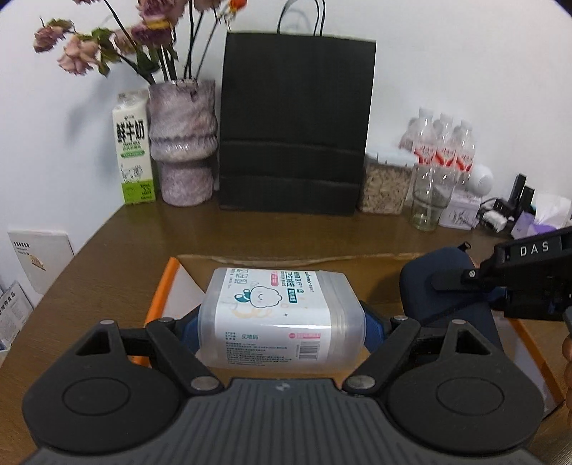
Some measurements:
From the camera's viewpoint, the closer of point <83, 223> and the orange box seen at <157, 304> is the orange box seen at <157, 304>.
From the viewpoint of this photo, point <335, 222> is 46.9 cm away.
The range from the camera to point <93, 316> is 24.7 cm.
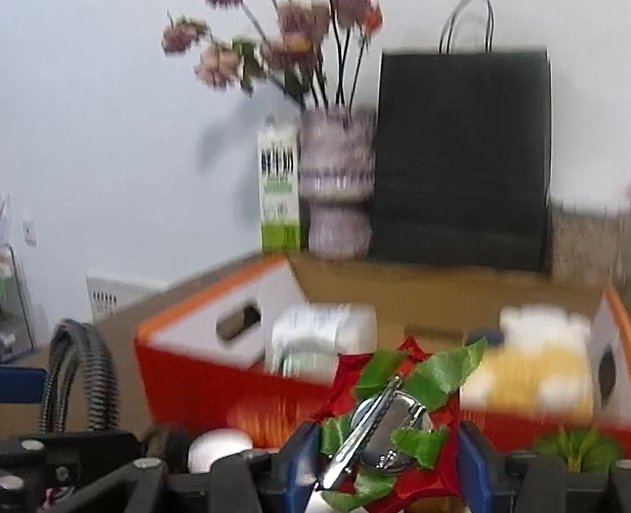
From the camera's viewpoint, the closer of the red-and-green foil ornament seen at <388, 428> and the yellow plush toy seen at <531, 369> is the red-and-green foil ornament.
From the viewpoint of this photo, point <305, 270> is 50.7 cm away.
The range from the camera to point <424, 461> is 12.6 cm.
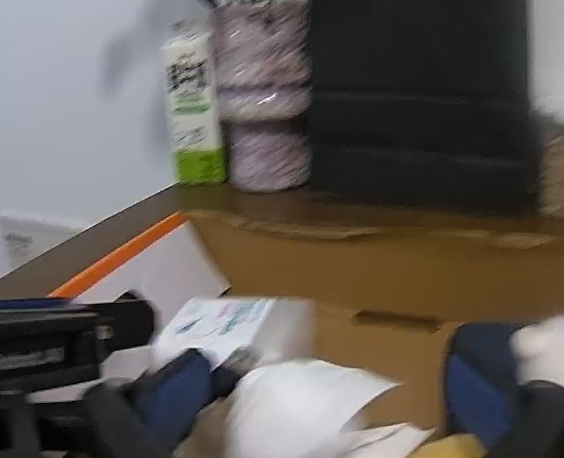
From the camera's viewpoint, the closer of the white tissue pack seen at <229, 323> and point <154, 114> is the white tissue pack seen at <229, 323>.
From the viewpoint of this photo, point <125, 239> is 53.0 cm away.
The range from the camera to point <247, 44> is 56.2 cm.
